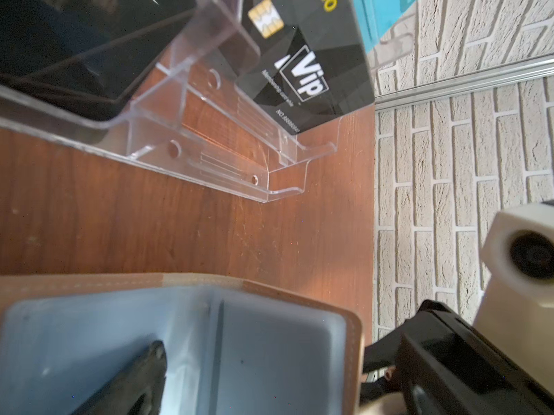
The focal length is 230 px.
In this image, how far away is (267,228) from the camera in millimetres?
176

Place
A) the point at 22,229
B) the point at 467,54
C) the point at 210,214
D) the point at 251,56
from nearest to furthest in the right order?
the point at 22,229
the point at 251,56
the point at 210,214
the point at 467,54

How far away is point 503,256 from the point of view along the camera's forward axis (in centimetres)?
10.0

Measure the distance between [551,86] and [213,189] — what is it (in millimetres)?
854

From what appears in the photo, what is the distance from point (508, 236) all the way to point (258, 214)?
0.133 meters

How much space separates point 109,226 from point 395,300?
72.2 centimetres

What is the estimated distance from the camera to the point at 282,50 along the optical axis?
0.096 m

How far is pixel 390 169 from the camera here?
707 mm

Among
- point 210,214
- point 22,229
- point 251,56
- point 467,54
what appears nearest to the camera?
point 22,229

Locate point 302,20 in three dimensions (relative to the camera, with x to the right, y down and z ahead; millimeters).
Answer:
(9, -63, 86)

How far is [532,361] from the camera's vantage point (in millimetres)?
104

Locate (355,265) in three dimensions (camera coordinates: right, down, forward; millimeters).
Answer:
(151, 104, 440)

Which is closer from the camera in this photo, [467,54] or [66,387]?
[66,387]

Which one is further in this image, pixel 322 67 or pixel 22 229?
pixel 322 67

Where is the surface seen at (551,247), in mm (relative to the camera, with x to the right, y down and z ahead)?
(107, 15, 88)

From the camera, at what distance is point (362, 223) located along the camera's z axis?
0.505 meters

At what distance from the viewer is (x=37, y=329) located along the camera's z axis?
6.6cm

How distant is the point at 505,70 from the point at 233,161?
2.622 ft

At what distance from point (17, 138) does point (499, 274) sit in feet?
0.597

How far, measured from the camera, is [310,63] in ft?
0.344

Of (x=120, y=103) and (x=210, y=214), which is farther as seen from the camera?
(x=210, y=214)

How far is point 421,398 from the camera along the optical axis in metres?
0.077

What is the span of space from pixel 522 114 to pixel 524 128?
1.40 inches
